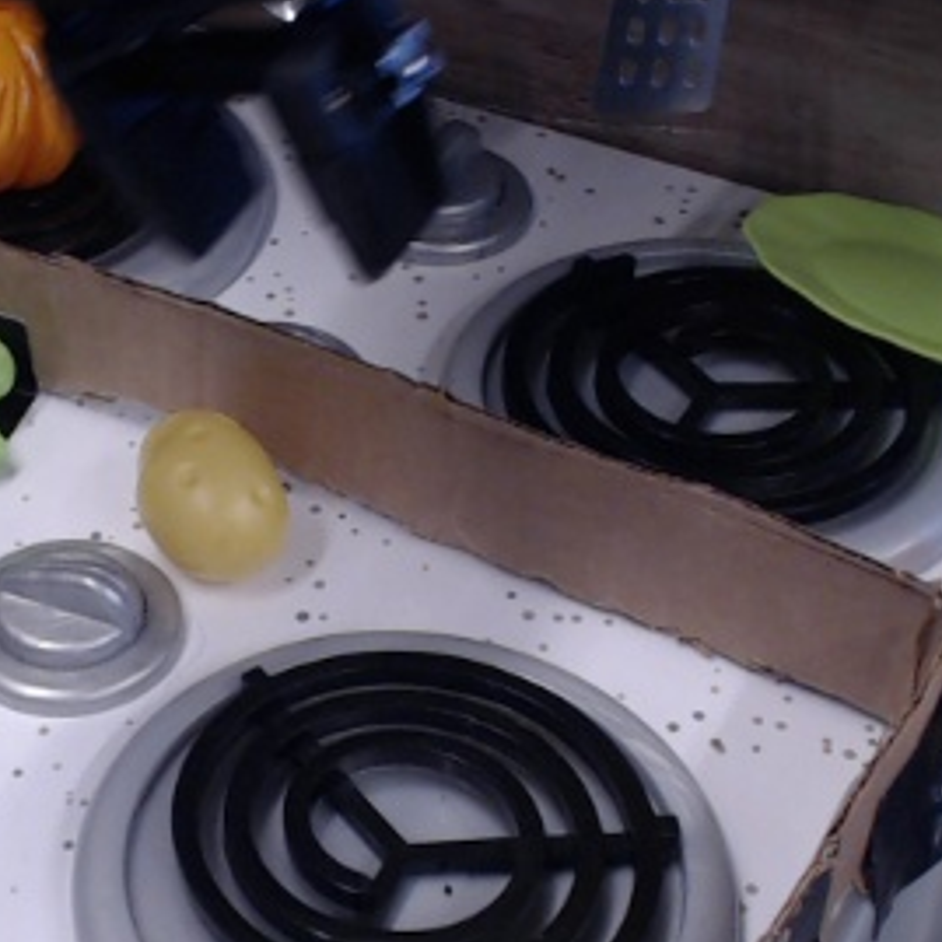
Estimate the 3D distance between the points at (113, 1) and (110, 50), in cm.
3.0
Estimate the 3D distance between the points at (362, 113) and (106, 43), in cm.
7.0
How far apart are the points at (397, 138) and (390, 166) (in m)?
0.005
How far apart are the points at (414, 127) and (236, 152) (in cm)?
5.9
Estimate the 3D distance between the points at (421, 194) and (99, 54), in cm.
7.2
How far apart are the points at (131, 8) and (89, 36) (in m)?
0.037
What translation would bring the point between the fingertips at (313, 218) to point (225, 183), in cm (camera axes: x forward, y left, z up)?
1.6, 1.8, 1.1
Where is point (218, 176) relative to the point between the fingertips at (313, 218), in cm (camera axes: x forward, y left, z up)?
1.5, 2.0, 1.2
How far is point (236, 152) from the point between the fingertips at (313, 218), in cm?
2.9
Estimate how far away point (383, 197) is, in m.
0.405
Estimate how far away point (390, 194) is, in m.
0.406
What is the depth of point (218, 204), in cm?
45.2
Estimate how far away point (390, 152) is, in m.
0.403
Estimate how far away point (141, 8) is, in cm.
38.9
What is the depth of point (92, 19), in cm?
42.5
